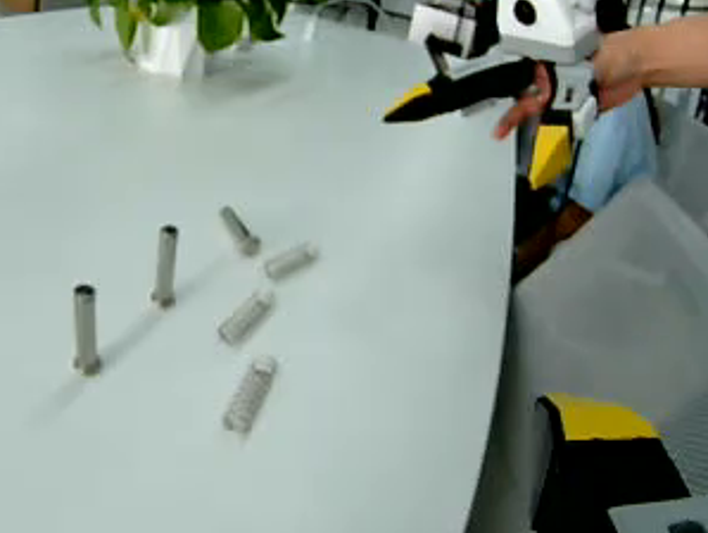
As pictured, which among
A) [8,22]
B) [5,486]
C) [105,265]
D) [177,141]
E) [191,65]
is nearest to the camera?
[5,486]

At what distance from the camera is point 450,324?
39.6cm

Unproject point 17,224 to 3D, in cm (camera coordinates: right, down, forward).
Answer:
(-25.9, -2.6, 32.9)

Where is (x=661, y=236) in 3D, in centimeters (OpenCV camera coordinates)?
(23.5, -1.2, 33.0)

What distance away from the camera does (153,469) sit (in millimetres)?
222

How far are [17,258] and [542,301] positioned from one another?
0.42 metres

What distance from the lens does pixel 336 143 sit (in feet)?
2.14

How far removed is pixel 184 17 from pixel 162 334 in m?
0.57

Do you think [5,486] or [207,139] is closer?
[5,486]

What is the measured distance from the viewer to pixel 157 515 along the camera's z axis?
0.668 feet

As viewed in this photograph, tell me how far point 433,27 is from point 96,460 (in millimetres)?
4850

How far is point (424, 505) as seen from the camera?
254 millimetres

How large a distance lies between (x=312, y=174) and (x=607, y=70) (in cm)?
33.2

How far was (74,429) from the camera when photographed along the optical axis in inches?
8.74

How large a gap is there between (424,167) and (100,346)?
1.648ft

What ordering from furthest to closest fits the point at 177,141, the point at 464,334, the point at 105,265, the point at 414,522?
1. the point at 177,141
2. the point at 464,334
3. the point at 105,265
4. the point at 414,522

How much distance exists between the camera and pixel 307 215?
47.6cm

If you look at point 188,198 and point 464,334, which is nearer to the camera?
point 464,334

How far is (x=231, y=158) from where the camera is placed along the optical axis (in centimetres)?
53.6

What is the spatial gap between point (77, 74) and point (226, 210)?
447 millimetres

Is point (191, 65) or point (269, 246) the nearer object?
point (269, 246)

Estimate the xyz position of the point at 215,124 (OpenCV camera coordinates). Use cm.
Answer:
(-17.3, -17.8, 60.1)

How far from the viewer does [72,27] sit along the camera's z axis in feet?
2.91
